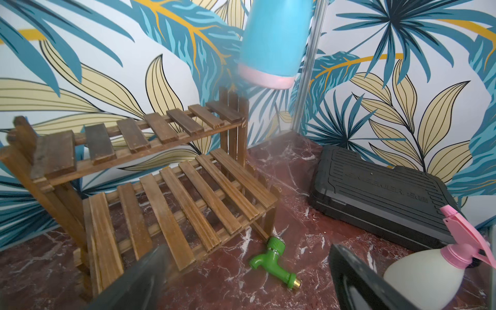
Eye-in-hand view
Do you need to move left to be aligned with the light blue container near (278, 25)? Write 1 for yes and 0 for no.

0

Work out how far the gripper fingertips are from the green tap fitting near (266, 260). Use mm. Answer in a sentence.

I'd put it at 328 mm.

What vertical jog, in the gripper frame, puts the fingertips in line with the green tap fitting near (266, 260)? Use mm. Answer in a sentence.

Move 274 mm down.

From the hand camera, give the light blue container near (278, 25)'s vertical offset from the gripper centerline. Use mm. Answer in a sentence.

You need 120 mm up.

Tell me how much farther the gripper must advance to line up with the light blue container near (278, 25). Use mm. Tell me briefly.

Looks like 167 mm.

